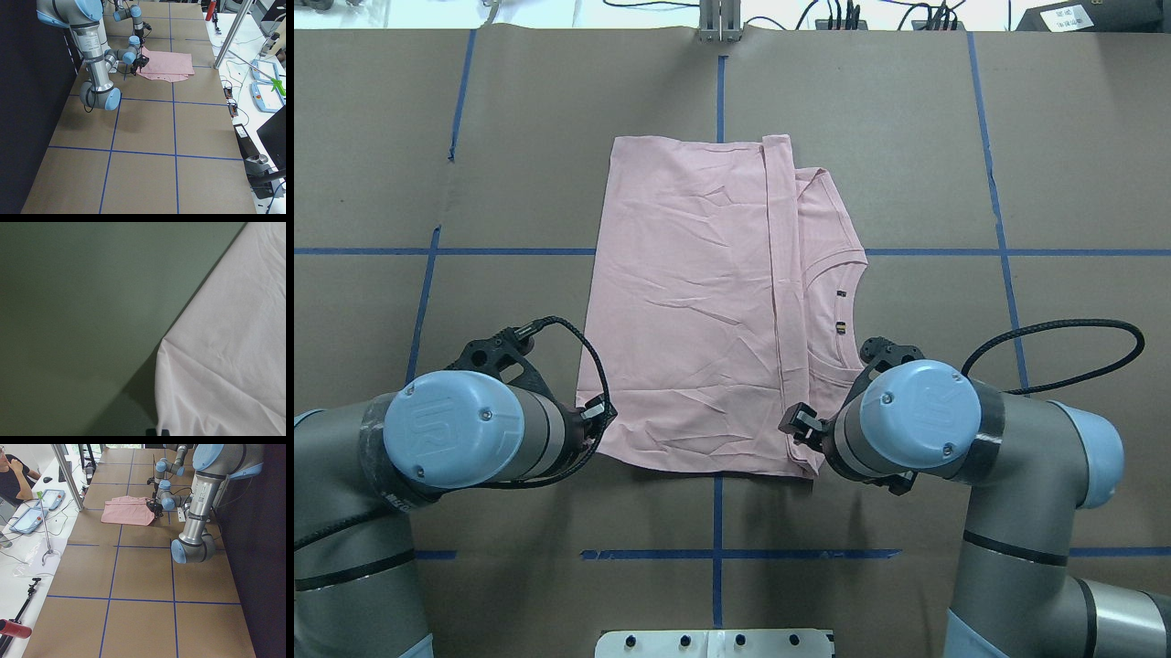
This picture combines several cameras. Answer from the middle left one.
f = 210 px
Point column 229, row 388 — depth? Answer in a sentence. Seen from the camera, point column 229, row 388 lies at a depth of 22.0 centimetres.
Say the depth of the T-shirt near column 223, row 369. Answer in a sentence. From the lens, the T-shirt near column 223, row 369 is about 22.1 centimetres away.
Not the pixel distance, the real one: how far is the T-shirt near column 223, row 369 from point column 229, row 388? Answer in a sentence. Taking depth into account, the T-shirt near column 223, row 369 and point column 229, row 388 are 2.0 centimetres apart.
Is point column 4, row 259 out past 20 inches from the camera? nope
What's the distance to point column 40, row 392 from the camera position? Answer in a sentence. Point column 40, row 392 has a depth from the camera of 19.7 centimetres.
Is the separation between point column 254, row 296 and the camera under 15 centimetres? nope
